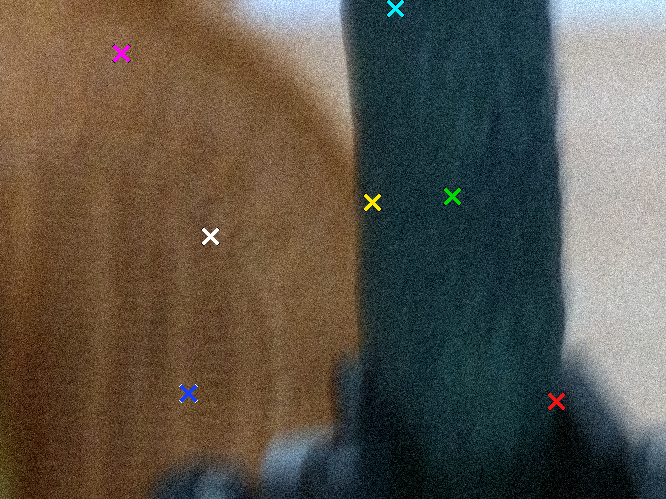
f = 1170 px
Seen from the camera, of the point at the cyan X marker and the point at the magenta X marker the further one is the point at the magenta X marker.
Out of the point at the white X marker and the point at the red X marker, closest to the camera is the point at the red X marker.
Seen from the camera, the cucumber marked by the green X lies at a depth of 158 millimetres.
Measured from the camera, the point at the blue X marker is 409 millimetres away.
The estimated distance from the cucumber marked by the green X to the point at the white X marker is 270 millimetres.
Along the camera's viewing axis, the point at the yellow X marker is 167 millimetres out.
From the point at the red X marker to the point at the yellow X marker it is 39 millimetres.
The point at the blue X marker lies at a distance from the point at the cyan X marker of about 271 millimetres.
